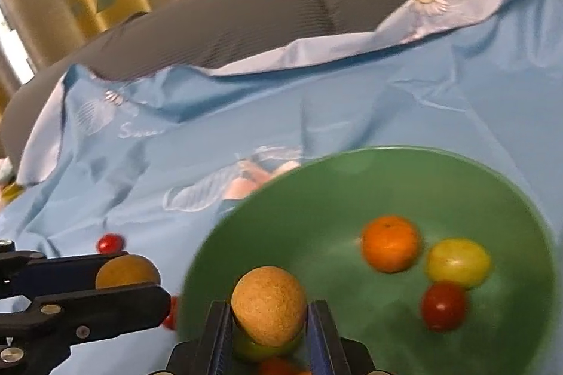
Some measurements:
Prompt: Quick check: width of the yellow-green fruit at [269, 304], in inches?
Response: 0.9 in

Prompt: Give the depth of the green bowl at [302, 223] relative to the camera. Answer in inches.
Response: 10.7 in

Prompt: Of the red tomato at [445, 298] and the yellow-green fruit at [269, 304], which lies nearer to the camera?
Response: the yellow-green fruit

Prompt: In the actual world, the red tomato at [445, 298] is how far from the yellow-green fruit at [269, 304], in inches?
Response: 5.4 in

